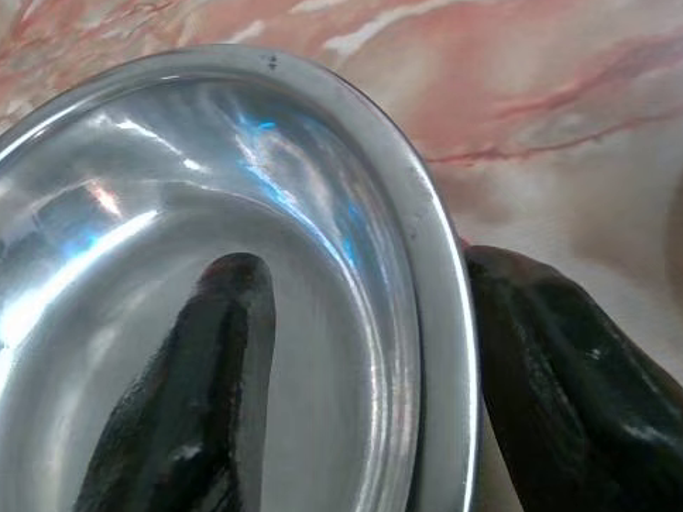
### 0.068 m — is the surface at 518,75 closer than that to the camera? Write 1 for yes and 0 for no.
0

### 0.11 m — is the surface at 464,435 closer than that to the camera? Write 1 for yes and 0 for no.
1

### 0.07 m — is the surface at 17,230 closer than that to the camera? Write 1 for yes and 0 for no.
0

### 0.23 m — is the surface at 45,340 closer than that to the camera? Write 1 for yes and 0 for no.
1

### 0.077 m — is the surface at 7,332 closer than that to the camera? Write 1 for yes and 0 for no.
0

